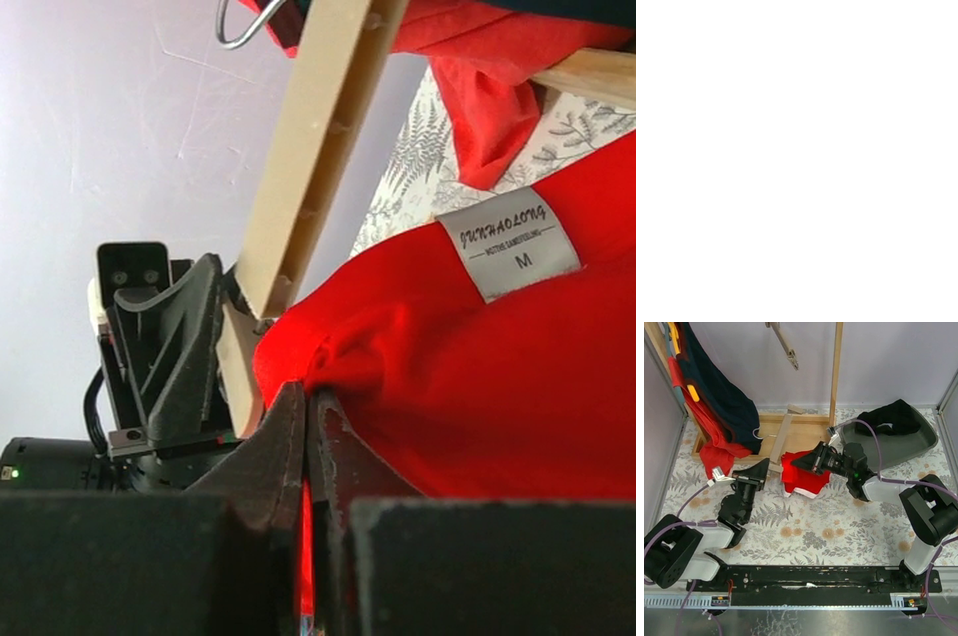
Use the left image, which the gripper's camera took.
From where this photo was taken, how far away is the white size label @ (x=509, y=241), in millimetres? It's roughly 163 mm from the lens.
Tell me the width of the white size label @ (x=509, y=241) in the real world. Answer in millimetres. Around 30 mm across.
